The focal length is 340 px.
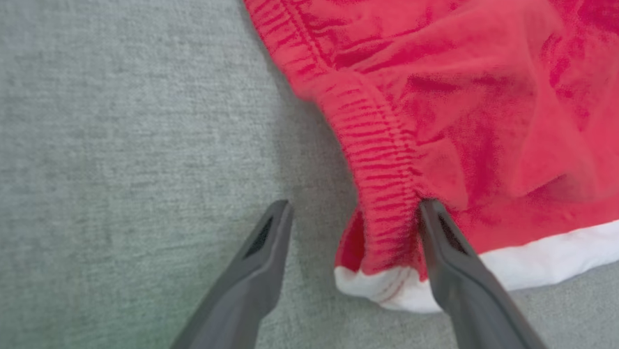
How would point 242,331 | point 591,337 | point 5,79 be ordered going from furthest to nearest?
point 591,337 > point 5,79 > point 242,331

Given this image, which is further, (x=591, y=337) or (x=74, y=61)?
(x=591, y=337)

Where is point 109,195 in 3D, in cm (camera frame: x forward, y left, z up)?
(9.3, 5.1, -0.5)

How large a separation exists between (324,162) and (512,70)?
0.070 metres

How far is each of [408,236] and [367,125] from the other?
0.036 m

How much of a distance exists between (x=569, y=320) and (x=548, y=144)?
0.104 metres

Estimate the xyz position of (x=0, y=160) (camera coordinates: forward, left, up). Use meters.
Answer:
(0.087, 0.074, 0.003)

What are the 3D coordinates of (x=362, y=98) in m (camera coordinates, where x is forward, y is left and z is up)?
(0.101, -0.016, 0.023)

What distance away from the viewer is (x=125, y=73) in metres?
0.105

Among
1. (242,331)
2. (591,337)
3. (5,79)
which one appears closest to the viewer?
(242,331)

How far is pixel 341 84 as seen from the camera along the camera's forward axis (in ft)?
0.337

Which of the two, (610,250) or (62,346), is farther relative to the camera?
(610,250)

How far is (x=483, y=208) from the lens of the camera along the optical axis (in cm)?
13.0

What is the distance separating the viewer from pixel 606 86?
6.02 inches

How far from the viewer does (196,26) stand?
11.8cm

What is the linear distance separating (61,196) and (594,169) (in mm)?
206

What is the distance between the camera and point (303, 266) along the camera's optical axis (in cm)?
10.6

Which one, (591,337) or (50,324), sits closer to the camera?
(50,324)

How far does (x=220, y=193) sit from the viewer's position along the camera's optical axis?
102mm

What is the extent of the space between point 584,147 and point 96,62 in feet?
0.634

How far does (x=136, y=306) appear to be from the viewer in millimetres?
87

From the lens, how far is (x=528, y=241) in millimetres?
150
